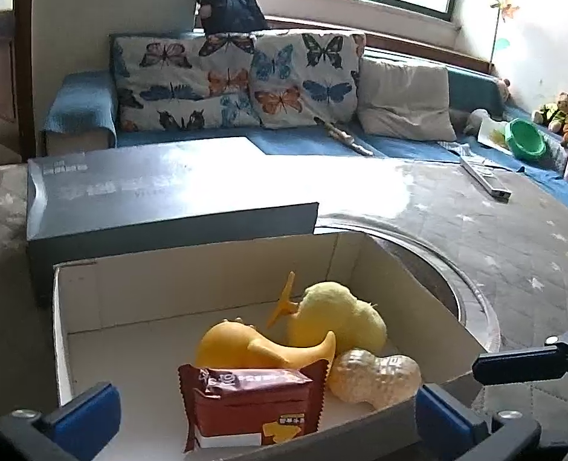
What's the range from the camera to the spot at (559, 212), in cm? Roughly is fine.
Around 81cm.
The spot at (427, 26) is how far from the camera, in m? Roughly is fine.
Its depth is about 3.07m.
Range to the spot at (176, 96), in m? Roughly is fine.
About 1.91m.
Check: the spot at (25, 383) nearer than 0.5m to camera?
Yes
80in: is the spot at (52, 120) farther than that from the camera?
No
